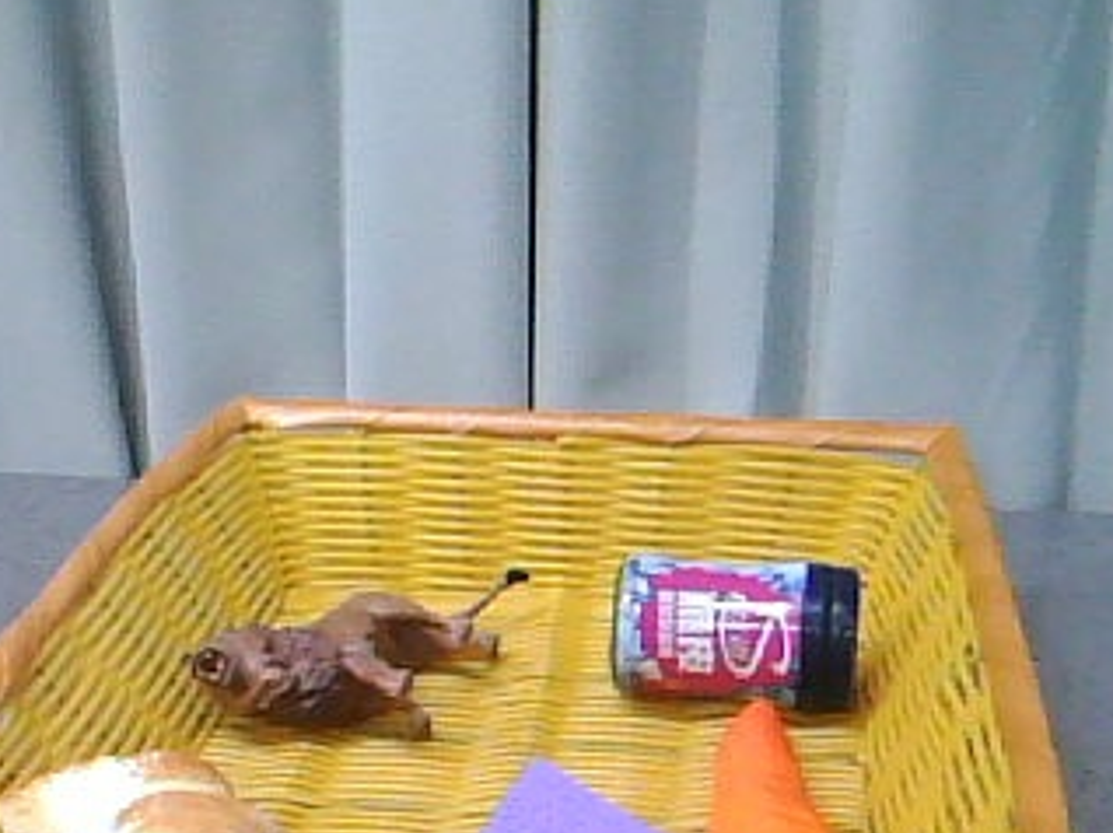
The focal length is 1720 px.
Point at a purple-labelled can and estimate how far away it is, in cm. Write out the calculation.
Position in the image: (698, 628)
Edge pixels: (613, 626), (854, 637)
Apparent size = √((854 - 613)² + (637 - 626)²) = 241 px
True size ≈ 7.6 cm
Depth = focal length · true size / apparent size = 1720 · 7.6 / 241 = 54.2 cm
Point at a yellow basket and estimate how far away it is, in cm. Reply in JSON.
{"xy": [288, 505], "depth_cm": 66.9}
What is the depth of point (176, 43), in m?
0.74
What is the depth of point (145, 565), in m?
0.59
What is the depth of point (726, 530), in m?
0.65
